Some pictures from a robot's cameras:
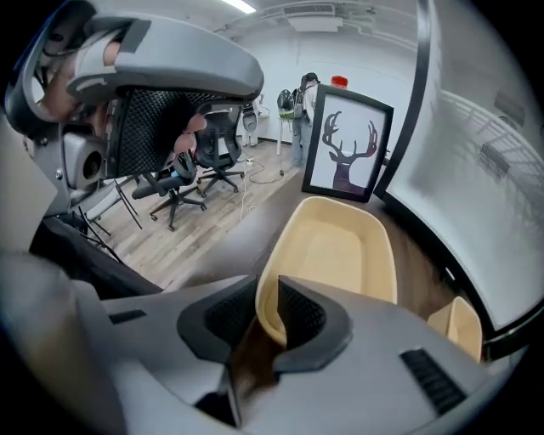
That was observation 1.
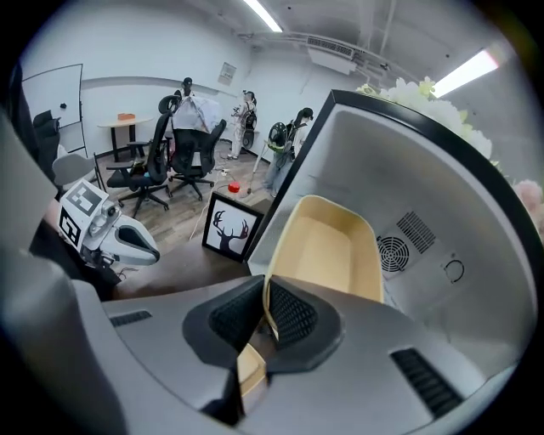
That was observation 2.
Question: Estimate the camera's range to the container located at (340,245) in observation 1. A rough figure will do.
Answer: approx. 0.16 meters

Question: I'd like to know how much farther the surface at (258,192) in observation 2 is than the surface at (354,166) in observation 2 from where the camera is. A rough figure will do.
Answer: approx. 2.08 meters

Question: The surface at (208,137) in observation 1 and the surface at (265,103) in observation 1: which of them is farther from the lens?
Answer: the surface at (265,103) in observation 1

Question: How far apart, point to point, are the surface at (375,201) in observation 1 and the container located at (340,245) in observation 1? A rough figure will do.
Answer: approx. 0.19 meters

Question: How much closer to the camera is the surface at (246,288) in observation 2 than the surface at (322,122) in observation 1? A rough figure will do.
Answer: 0.10 meters

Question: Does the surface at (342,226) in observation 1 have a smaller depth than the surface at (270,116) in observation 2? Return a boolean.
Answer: true

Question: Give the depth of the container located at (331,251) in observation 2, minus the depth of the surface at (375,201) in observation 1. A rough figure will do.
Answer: -0.09 meters

